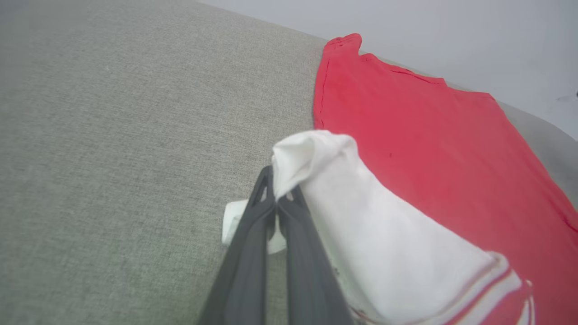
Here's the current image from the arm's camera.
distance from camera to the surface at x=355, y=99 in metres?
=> about 0.265 metres
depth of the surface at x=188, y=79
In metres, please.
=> about 0.216 metres
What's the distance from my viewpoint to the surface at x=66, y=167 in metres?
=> about 0.143 metres
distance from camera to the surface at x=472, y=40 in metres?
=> about 0.524 metres
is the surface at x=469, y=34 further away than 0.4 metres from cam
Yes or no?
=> yes
